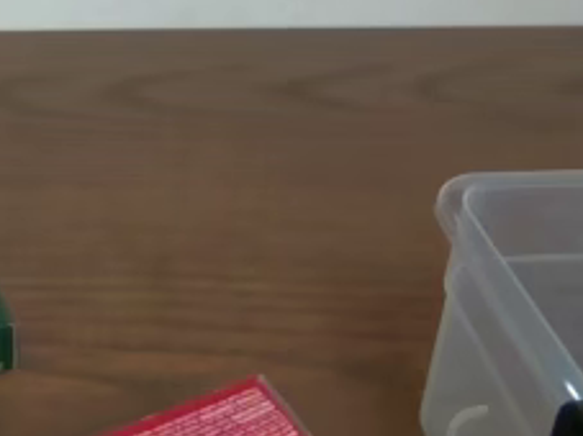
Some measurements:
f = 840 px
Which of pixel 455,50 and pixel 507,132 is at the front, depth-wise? Pixel 507,132.
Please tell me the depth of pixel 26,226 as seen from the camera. 394 mm.
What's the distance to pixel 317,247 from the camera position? 414 mm.
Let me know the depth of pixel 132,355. 335 mm.
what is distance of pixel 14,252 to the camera 376 mm.
